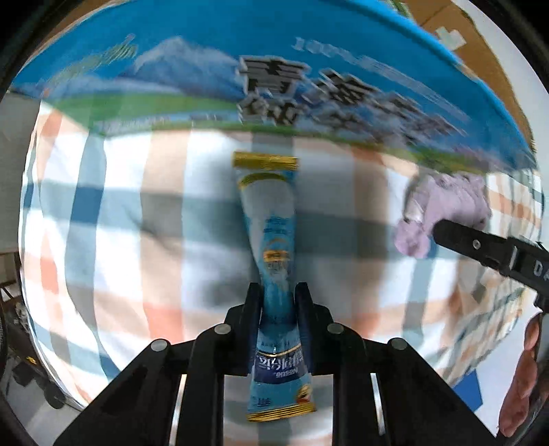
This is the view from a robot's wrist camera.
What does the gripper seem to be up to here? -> It seems to be picking up or placing a slim blue and gold packet.
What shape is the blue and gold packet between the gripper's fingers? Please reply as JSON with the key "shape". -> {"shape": "long thin rectangle"}
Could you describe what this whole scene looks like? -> A black gripper reaches over a checked cloth in peach, white and grey-blue, with a slim blue and gold wrapped packet at its fingertips. A large blue item with dark printed markings stretches across the top, and a small crumpled pinkish object lies to the right. Part of a hand shows at the right edge.
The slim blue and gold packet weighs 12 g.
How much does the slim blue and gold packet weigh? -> The slim blue and gold packet weighs 12 g.
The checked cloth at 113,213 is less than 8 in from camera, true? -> Yes
